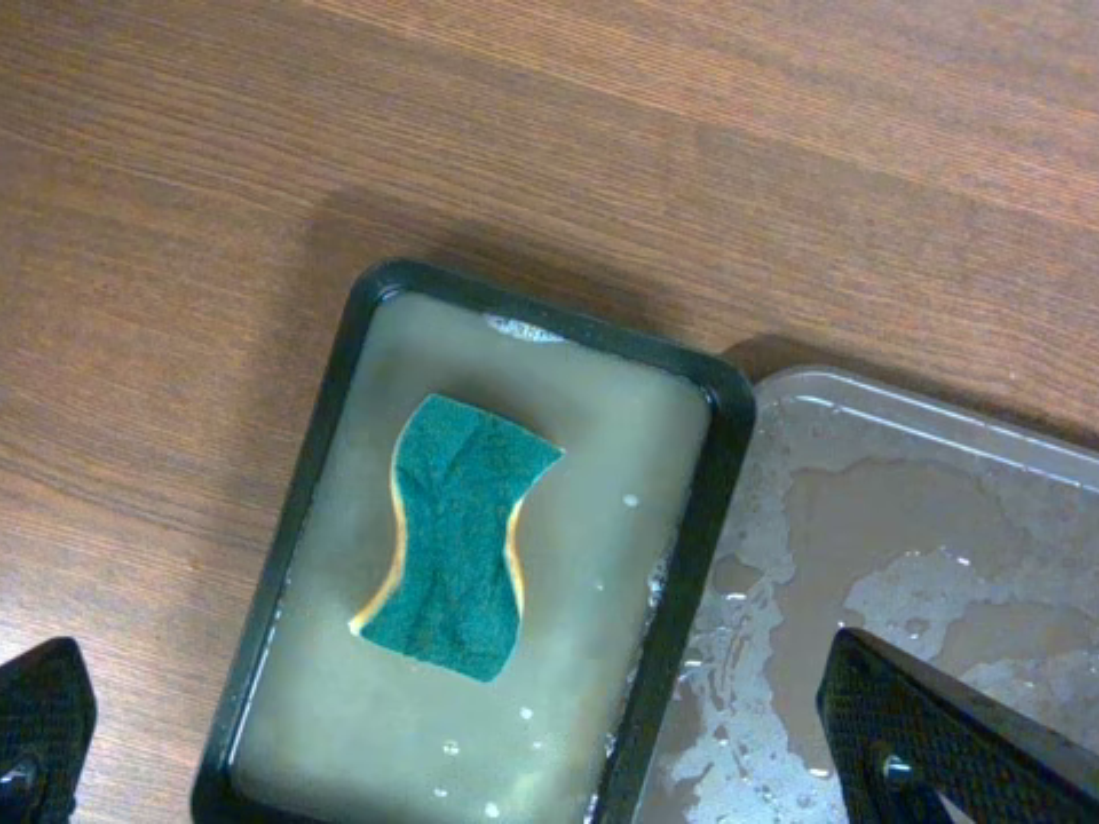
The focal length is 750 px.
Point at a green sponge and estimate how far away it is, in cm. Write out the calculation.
Pixel: (443, 614)
Edge pixels: (425, 661), (490, 415)
Size in pixels = √((490 - 425)² + (661 - 415)²) = 254 px
Actual size ≈ 11.2 cm
Depth = focal length · actual size / size in pixels = 750 · 11.2 / 254 = 33.1 cm
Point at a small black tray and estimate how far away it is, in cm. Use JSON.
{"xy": [401, 275], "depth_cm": 35.8}
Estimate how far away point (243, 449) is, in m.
0.36
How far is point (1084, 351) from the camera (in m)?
0.38
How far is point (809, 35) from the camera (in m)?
0.39
